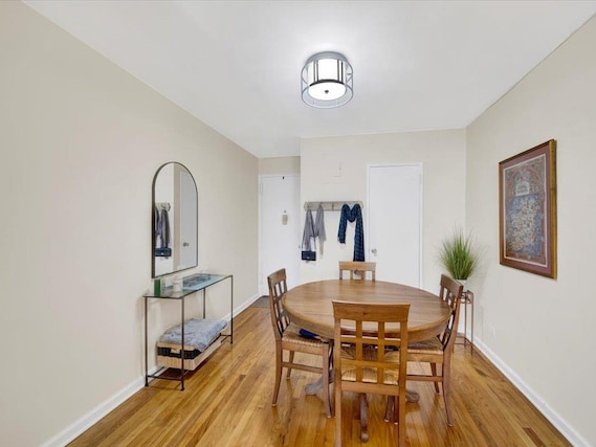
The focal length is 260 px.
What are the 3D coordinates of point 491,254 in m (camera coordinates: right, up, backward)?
(1.99, -0.32, -2.55)

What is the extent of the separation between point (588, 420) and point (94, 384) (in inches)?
123

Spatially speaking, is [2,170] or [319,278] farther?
[319,278]

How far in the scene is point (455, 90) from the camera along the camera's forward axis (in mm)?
2284

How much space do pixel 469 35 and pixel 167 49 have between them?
2.01 meters

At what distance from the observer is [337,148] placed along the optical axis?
358 centimetres

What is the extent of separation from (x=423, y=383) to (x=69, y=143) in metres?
3.18

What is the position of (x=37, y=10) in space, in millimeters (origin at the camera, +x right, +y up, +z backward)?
(-1448, 1186, -1537)

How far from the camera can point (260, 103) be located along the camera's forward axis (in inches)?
104

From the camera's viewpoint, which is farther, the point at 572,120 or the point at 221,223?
the point at 221,223

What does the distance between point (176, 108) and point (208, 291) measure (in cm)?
205

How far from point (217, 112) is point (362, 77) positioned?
5.24 feet

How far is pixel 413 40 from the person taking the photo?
165 centimetres

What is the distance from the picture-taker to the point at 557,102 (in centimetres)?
171

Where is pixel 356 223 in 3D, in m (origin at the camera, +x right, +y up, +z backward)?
(0.79, 0.00, -3.42)

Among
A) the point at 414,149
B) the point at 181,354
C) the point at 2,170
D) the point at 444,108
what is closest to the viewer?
the point at 2,170

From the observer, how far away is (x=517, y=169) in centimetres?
211

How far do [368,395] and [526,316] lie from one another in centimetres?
144

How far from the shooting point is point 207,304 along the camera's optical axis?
10.5ft

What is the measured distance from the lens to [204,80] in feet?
7.26

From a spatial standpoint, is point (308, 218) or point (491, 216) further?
point (308, 218)

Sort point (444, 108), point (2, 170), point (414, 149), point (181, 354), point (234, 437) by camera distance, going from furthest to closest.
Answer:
1. point (414, 149)
2. point (444, 108)
3. point (181, 354)
4. point (234, 437)
5. point (2, 170)

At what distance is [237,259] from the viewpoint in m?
3.93
